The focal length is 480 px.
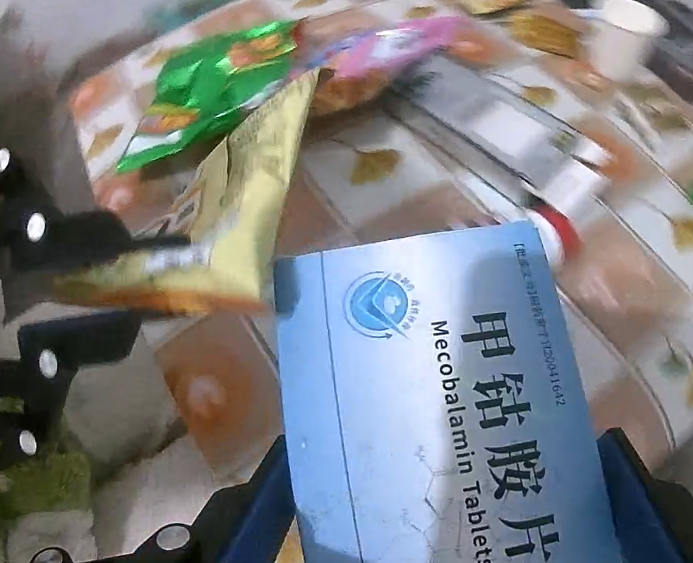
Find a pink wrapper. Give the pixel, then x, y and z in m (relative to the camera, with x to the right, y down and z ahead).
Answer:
[390,48], at (0.030, -0.208, 0.390)

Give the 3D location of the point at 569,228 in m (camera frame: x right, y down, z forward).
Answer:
(0.164, -0.042, 0.327)

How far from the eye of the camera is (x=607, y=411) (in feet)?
0.926

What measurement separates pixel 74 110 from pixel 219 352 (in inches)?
15.14

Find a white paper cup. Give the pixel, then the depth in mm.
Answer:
[621, 33], 397 mm

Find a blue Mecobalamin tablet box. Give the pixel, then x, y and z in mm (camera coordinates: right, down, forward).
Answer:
(451, 468), at (23, 43, 101)

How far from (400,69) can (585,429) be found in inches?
13.93

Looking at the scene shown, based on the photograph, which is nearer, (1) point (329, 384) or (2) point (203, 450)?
(1) point (329, 384)

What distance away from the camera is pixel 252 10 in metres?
0.555

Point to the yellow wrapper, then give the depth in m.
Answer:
[235,227], 0.133 m

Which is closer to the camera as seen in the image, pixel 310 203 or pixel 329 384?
pixel 329 384

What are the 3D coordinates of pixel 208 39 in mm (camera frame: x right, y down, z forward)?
(-183, -298, 524)

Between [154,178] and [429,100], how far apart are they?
25.9cm

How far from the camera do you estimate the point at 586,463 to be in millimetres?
95

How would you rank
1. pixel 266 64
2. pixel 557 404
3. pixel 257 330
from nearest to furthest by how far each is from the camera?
1. pixel 557 404
2. pixel 257 330
3. pixel 266 64

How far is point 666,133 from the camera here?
386 mm

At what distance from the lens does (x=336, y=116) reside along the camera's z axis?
0.434 meters

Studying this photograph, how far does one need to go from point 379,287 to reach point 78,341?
10.6cm

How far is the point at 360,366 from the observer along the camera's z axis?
0.114 m

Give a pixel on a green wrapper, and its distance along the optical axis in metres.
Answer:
(211, 88), 0.424 metres

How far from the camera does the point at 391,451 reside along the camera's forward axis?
0.345 ft

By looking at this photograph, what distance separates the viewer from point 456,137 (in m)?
0.415
